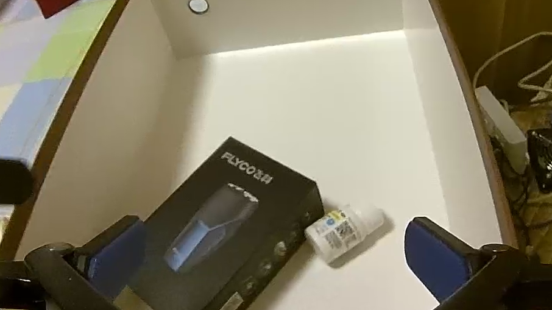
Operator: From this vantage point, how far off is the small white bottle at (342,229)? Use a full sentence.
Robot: The estimated depth of the small white bottle at (342,229) from the camera is 27.6 centimetres.
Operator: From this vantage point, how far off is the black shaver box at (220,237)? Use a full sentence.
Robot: The estimated depth of the black shaver box at (220,237) from the camera is 26.9 centimetres.
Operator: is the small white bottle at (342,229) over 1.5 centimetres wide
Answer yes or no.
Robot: Yes.
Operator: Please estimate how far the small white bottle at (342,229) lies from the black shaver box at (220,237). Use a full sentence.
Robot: The actual distance between the small white bottle at (342,229) and the black shaver box at (220,237) is close to 7.5 centimetres.
